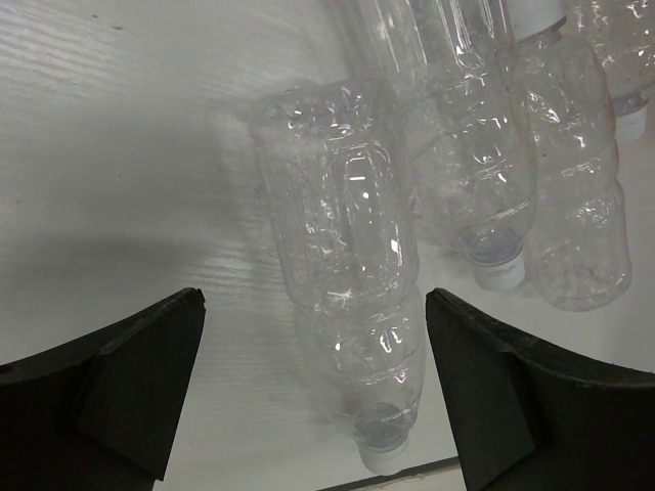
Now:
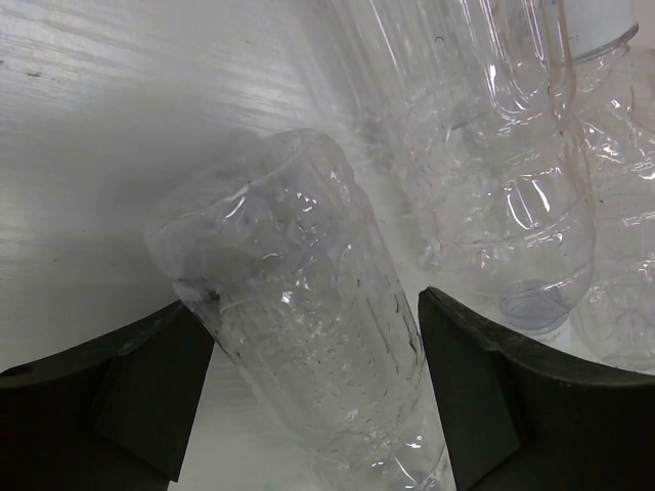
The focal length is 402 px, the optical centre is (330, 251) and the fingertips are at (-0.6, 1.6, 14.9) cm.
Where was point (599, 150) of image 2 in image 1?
[539, 113]
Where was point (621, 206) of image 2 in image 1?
[559, 159]
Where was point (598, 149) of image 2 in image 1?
[539, 112]
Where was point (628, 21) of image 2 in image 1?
[559, 13]
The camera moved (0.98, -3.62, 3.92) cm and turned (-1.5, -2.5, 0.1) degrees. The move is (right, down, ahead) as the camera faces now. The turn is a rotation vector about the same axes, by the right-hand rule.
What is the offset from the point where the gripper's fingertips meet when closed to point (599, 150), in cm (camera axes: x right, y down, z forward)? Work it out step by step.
In image 1: (539, 113)
Lens distortion: small
Without the rotation = (539, 113) rotated by (1.5, 2.5, -0.1) degrees = (564, 97)
Disparity in y = 97 − 150 = -53 px
Pixels from centre = 97 − 251 = -154 px
Depth = (focal length × move down − pixels from centre × move ahead) / disparity = (402 × (-3.62) − (-154) × 3.92) / (-53) = (-1455.24 − (-603.68)) / (-53) = -851.56 / (-53) = 16.1 cm
Right of the camera ≈ 10.9 cm
Down from the camera ≈ -4.1 cm
From the fingertips = (right, down, depth) − fingertips = (10.9, -4.1, 16.1) − (-0.6, 1.6, 14.9) = (11.5, -5.7, 1.2) cm
Is that point where the fingertips would close? no
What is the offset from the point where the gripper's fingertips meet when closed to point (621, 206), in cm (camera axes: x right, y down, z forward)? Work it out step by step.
In image 1: (559, 159)
Lens distortion: small
Without the rotation = (559, 159) rotated by (1.5, 2.5, -0.1) degrees = (584, 145)
Disparity in y = 145 − 206 = -61 px
Pixels from centre = 145 − 251 = -106 px
Depth = (focal length × move down − pixels from centre × move ahead) / disparity = (402 × (-3.62) − (-106) × 3.92) / (-61) = (-1455.24 − (-415.52)) / (-61) = -1039.72 / (-61) = 17.0 cm
Right of the camera ≈ 12.5 cm
Down from the camera ≈ -1.9 cm
From the fingertips = (right, down, depth) − fingertips = (12.5, -1.9, 17.0) − (-0.6, 1.6, 14.9) = (13.1, -3.5, 2.1) cm
Is that point where the fingertips would close? no
